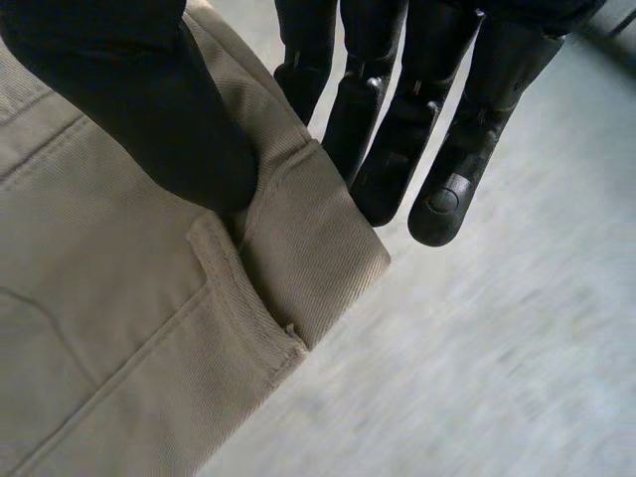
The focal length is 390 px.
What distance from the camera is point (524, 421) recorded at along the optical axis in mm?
549

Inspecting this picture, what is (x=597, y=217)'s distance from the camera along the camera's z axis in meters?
0.649

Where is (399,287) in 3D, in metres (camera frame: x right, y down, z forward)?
(0.128, 0.079, 0.587)

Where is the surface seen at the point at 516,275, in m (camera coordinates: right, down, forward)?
(0.316, 0.063, 0.610)

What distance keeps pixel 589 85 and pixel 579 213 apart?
0.835 feet

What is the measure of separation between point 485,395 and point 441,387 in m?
0.065

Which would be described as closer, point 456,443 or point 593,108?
point 456,443

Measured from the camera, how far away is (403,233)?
61.2 cm

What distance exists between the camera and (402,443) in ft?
1.706

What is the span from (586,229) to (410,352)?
14.50 inches

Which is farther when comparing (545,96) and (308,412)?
(545,96)

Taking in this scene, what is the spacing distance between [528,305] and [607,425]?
19.4 centimetres

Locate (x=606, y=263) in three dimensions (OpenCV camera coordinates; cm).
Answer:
(47.4, 4.6, 62.8)

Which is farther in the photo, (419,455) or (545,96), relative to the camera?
(545,96)

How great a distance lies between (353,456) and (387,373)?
0.379 ft

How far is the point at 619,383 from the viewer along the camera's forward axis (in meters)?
0.577

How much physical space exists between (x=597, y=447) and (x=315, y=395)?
408mm

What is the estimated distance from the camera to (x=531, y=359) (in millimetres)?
576

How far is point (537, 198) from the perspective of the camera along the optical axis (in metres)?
0.649

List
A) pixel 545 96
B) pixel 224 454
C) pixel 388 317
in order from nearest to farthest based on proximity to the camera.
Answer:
1. pixel 224 454
2. pixel 388 317
3. pixel 545 96

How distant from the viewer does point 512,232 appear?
2.064 feet

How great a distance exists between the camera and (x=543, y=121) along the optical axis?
686 mm

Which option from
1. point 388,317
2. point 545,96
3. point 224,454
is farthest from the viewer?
point 545,96
